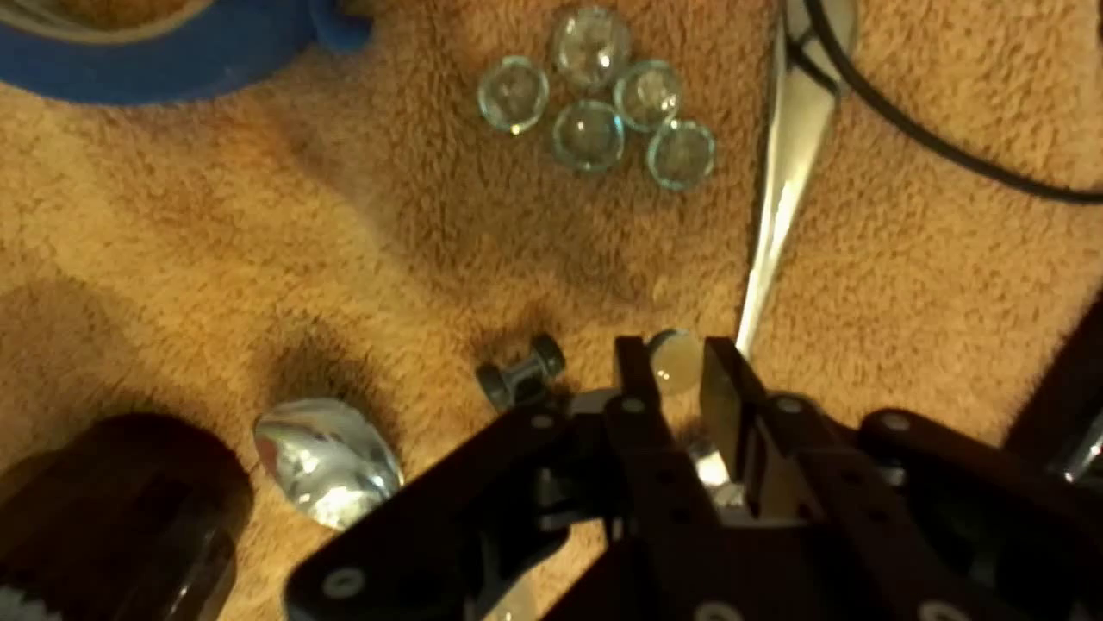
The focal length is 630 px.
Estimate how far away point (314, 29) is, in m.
0.141
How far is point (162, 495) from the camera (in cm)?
16.7
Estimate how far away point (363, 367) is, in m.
0.194
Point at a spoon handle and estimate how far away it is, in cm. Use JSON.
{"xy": [788, 164], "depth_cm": 17.7}
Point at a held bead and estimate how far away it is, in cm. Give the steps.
Position in the image: (679, 363)
Edge pixels: (671, 329), (684, 391)
Apparent size = √((684 − 671)² + (391 − 329)²) = 63 px
Actual size ≈ 2.1 cm
Depth = focal length × actual size ÷ apparent size = 630 × 2.1 ÷ 63 = 21.0 cm
